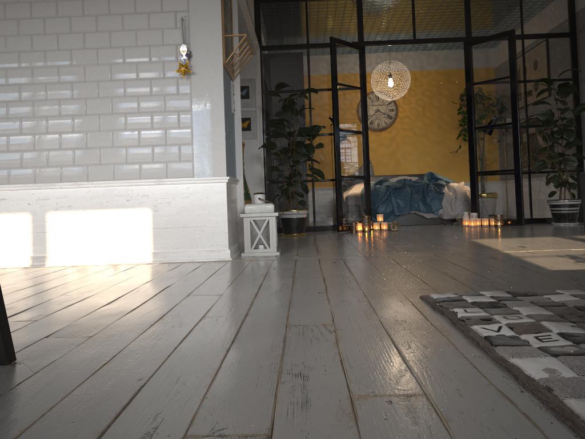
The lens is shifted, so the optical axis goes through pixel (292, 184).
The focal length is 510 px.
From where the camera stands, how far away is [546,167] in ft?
19.6

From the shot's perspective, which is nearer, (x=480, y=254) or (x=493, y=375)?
(x=493, y=375)

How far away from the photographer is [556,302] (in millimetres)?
1797

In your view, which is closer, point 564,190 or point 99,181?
point 99,181

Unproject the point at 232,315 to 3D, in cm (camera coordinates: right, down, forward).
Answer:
(-22, 48, 186)

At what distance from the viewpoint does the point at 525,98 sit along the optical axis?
634 centimetres

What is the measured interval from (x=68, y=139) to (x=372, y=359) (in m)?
3.05

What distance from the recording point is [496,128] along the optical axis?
20.1 ft

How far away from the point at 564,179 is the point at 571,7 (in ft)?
7.21

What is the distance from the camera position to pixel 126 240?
3.63m

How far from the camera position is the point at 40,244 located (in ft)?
11.9

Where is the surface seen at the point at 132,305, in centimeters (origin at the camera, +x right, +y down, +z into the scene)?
(-67, 50, 212)

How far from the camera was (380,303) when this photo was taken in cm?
197

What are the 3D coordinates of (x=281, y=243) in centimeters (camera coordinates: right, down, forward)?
(-10, 55, 474)

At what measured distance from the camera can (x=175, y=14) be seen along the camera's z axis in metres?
3.64

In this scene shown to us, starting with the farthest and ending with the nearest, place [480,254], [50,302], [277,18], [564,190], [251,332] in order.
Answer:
[277,18], [564,190], [480,254], [50,302], [251,332]

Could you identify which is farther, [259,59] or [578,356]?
[259,59]

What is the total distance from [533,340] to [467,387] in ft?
1.23

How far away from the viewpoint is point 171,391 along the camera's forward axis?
114 centimetres

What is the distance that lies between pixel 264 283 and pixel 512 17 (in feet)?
17.9

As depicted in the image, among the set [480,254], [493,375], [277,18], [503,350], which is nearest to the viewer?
[493,375]

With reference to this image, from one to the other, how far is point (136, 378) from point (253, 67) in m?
5.42

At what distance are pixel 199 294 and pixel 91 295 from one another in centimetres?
52
